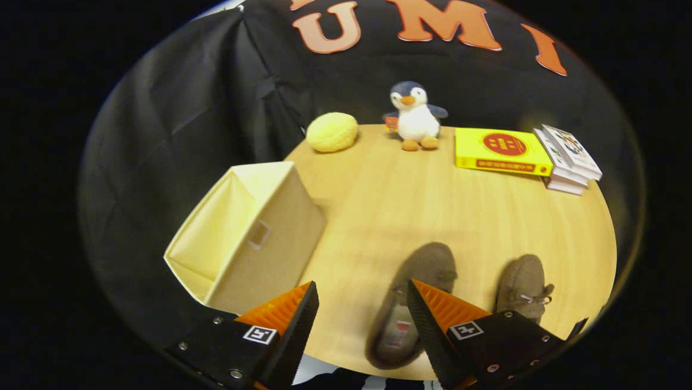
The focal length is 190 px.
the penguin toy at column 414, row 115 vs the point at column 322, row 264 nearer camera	point at column 322, row 264
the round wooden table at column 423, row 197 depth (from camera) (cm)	39.8
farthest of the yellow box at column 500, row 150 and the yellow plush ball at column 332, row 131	yellow plush ball
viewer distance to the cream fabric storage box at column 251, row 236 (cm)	23.2
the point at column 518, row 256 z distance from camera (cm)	23.1
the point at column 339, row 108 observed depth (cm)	88.9
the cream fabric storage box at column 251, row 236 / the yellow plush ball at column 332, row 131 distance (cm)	44.7
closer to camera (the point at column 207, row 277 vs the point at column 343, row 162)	point at column 207, row 277
